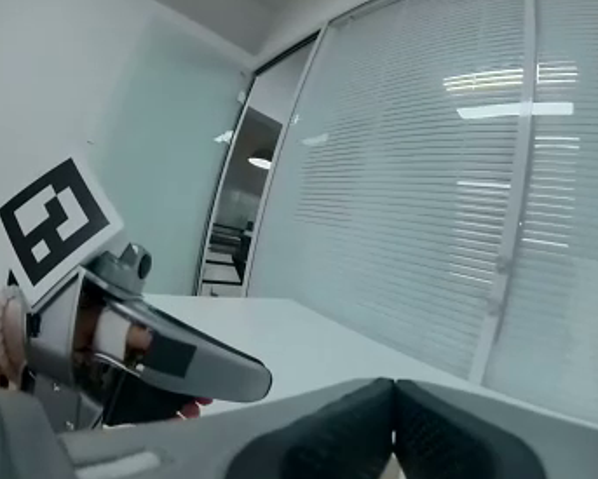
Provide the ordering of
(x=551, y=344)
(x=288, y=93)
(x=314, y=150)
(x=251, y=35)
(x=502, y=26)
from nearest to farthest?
(x=551, y=344) → (x=502, y=26) → (x=314, y=150) → (x=288, y=93) → (x=251, y=35)

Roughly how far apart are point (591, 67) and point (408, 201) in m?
0.650

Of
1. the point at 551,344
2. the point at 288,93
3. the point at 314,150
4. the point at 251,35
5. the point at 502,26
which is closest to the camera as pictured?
the point at 551,344

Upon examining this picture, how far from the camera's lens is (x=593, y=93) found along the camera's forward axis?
317 millimetres

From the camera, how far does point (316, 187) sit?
108.2 cm

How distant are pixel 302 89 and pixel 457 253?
124.0 centimetres

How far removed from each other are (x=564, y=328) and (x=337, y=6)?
1907mm

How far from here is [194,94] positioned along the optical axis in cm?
202.8

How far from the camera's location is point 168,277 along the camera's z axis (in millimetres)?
2133

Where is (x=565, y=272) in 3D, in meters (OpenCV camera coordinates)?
(0.534, 0.068, 0.350)

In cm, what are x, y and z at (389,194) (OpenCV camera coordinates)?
(27.4, -14.5, 77.9)

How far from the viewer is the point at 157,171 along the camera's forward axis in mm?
2005

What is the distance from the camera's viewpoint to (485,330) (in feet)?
1.493

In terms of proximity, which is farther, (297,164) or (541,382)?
(297,164)

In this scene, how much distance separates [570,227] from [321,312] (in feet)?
2.647

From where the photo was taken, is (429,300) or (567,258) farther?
(429,300)

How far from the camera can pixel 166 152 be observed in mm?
2010

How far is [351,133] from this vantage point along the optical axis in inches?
38.75

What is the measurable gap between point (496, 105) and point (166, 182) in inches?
84.55

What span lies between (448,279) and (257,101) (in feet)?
7.193

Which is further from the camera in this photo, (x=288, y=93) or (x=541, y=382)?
(x=288, y=93)

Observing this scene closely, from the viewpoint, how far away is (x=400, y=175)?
0.758 metres

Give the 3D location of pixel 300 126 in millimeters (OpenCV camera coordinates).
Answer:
(-13, -560, 1293)
